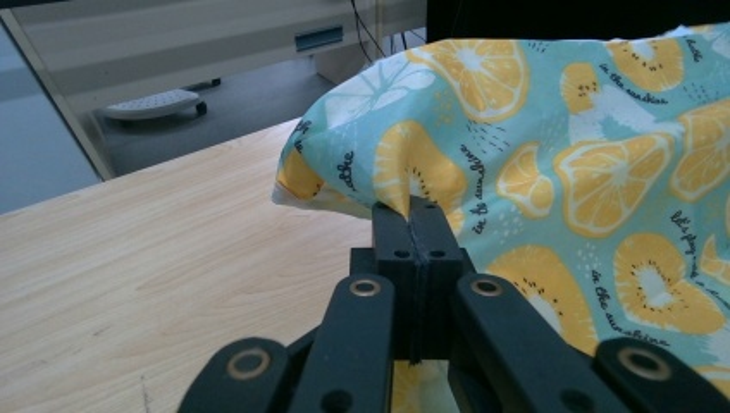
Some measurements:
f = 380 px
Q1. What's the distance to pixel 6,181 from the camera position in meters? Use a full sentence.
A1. Looking through the camera, pixel 6,181 is about 1.073 meters away.

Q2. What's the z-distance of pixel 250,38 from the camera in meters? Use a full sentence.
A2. Pixel 250,38 lies at roughly 1.325 meters from the camera.

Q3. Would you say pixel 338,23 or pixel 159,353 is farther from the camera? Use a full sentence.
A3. Between pixel 338,23 and pixel 159,353, the one lying at greater depth is pixel 338,23.

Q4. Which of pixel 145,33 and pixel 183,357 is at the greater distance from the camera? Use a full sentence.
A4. For pixel 145,33 versus pixel 183,357, the deeper object is pixel 145,33.

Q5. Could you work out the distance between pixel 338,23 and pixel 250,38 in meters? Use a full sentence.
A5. Pixel 338,23 and pixel 250,38 sit about 0.354 meters from each other.

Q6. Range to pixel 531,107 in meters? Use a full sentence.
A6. Pixel 531,107 sits 0.163 meters from the camera.

